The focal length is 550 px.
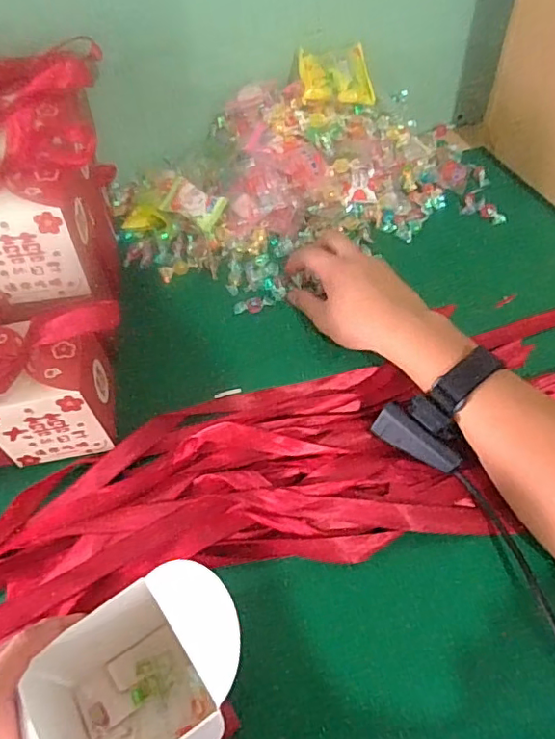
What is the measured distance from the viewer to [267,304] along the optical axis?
1.801ft

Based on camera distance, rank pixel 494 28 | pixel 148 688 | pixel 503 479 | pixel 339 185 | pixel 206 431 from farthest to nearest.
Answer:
pixel 494 28
pixel 339 185
pixel 206 431
pixel 503 479
pixel 148 688

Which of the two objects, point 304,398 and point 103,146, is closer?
point 304,398

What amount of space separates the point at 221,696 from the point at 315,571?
6.24 inches

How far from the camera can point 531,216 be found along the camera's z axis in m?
0.602

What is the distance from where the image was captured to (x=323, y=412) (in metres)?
0.461

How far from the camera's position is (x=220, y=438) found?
42.8cm

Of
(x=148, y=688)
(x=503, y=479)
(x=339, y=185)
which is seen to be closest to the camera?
(x=148, y=688)

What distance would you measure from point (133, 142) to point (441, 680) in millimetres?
607

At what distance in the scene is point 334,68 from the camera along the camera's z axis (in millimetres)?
569

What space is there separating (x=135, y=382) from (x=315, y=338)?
0.173m

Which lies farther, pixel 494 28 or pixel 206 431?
pixel 494 28

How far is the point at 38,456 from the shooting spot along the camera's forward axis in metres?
0.445

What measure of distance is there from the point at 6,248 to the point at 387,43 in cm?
51.1

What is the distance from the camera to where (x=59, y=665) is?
1.040ft

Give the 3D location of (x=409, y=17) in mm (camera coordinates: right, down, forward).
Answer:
(152, -406, 636)

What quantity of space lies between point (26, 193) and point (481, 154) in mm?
519

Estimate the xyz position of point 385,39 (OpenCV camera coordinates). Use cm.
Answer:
(12.8, -39.1, 65.4)

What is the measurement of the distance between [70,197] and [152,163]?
0.254 meters

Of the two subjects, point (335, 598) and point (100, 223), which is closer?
point (335, 598)

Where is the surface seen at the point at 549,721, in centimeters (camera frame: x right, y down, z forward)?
(18.4, 23.8, 37.4)

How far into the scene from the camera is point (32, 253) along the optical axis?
0.413m

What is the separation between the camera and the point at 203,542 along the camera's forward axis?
1.320ft
